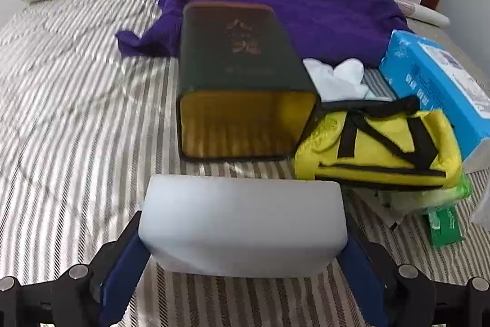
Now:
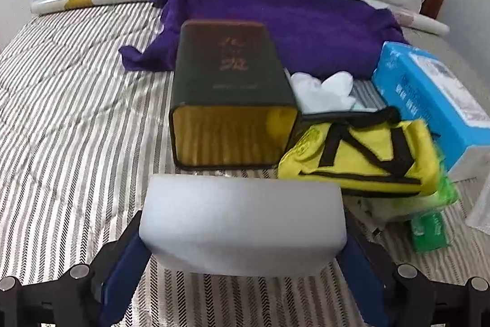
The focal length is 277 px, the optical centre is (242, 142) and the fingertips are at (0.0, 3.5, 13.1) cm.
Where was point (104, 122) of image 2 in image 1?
[100, 112]
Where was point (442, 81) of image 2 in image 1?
[453, 72]
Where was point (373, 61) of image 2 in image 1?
[380, 50]
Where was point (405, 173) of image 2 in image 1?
[429, 165]
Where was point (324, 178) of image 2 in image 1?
[344, 171]
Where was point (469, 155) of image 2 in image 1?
[482, 148]
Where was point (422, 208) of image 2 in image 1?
[441, 201]
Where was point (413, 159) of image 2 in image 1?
[436, 150]
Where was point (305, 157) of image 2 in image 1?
[323, 147]
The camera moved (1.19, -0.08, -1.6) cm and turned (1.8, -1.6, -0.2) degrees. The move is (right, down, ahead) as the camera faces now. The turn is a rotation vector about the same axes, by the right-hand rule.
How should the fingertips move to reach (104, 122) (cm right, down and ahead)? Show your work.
Match in image 1: (100, 112)
Lens distortion: too large to triangulate
Depth by eye ≈ 21.9 cm
Right of the camera ≈ -12.0 cm
Down from the camera ≈ -1.7 cm
From the fingertips = (right, down, depth) - fingertips = (-12.0, -1.7, 21.9) - (0.0, 3.5, 13.1) = (-12.0, -5.2, 8.8) cm
Between the fingers? no
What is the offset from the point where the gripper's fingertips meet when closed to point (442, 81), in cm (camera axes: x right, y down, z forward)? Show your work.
Match in image 1: (453, 72)
Lens distortion: too large to triangulate
Depth by eye ≈ 22.4 cm
Right of the camera ≈ 20.4 cm
Down from the camera ≈ -6.2 cm
From the fingertips = (right, down, depth) - fingertips = (20.4, -6.2, 22.4) - (0.0, 3.5, 13.1) = (20.4, -9.7, 9.3) cm
Between the fingers? no
